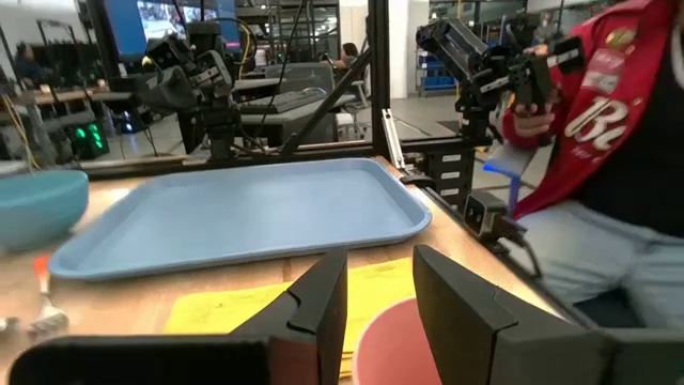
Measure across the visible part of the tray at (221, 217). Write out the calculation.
True size ≈ 44.7 cm
Opposite edges: (77, 235), (408, 192)
Size in pixels = √((408 − 77)² + (235 − 192)²) = 334 px
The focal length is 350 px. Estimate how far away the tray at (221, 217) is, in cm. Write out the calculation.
Distance = focal length × true size ÷ size in pixels = 350 × 44.7 ÷ 334 = 46.8 cm
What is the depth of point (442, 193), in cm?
87.3
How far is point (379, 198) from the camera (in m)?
0.558
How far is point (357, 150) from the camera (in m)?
0.811
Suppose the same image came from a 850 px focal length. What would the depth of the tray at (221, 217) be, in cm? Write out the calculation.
Distance = focal length × true size ÷ size in pixels = 850 × 44.7 ÷ 334 = 113.8 cm
